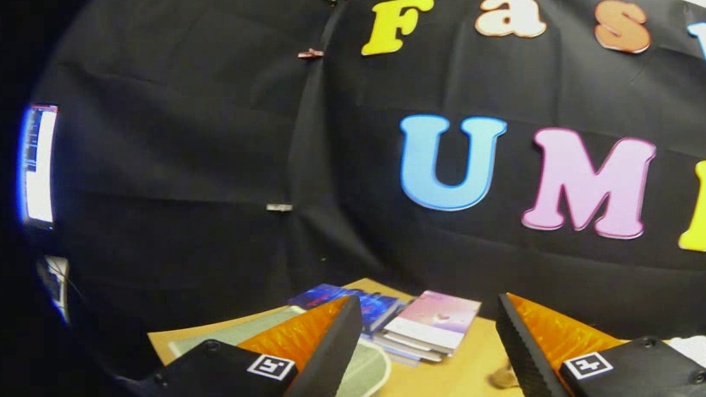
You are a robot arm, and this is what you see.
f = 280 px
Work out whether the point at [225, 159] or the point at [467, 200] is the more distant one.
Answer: The point at [225, 159] lies farther out.
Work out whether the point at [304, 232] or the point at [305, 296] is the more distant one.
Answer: The point at [304, 232] lies farther out.
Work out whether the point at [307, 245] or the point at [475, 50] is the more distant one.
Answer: The point at [307, 245] lies farther out.
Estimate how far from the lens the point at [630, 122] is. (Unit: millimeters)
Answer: Around 453 mm.
